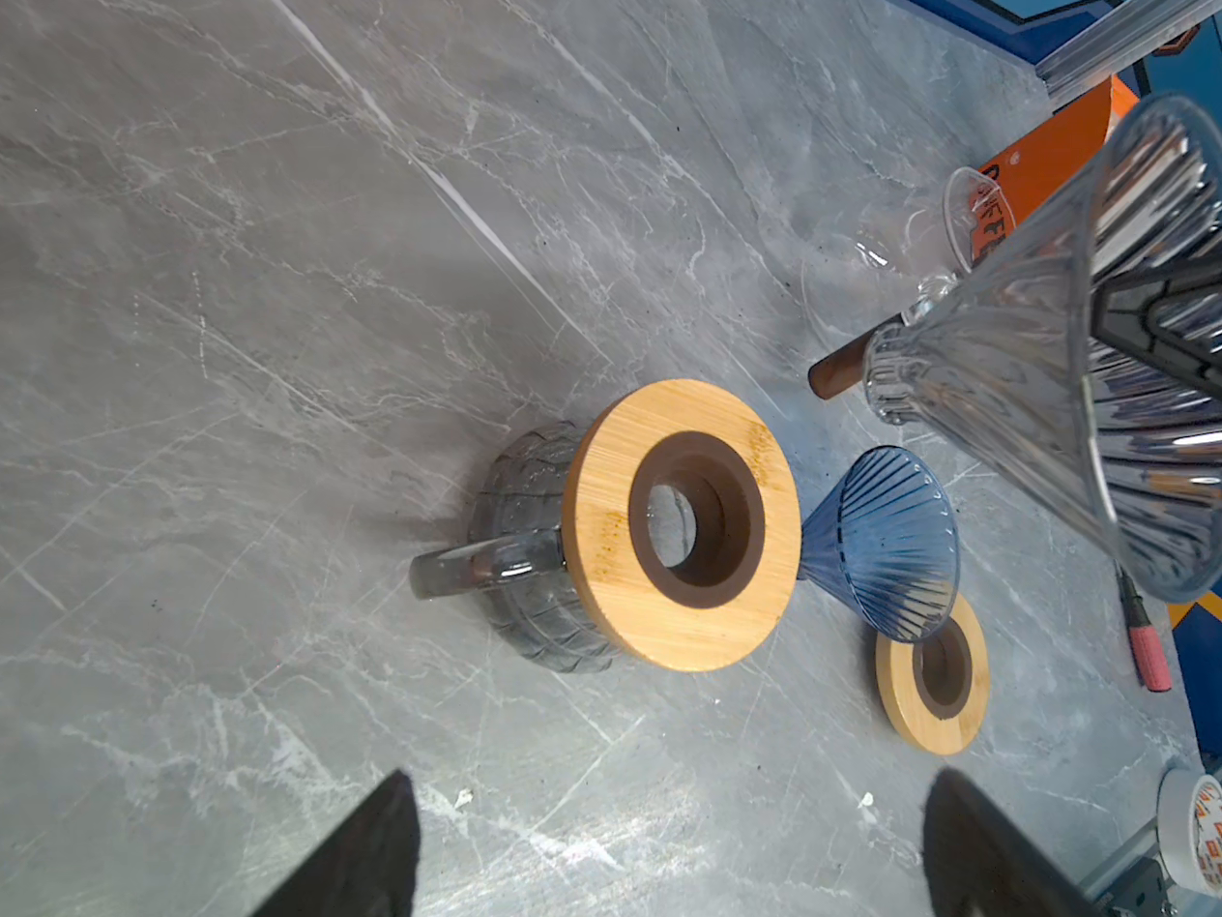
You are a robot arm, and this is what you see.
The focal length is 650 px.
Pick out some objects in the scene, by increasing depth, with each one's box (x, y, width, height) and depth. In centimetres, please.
wooden ring lid: [563, 379, 238, 292]; 23.2 cm
clear glass cup: [800, 446, 160, 198]; 38.6 cm
wooden ring lid: [876, 595, 115, 160]; 42.4 cm
clear glass cup: [801, 167, 214, 181]; 52.2 cm
orange box: [973, 76, 166, 178]; 54.4 cm
red marker: [1118, 569, 55, 124]; 59.5 cm

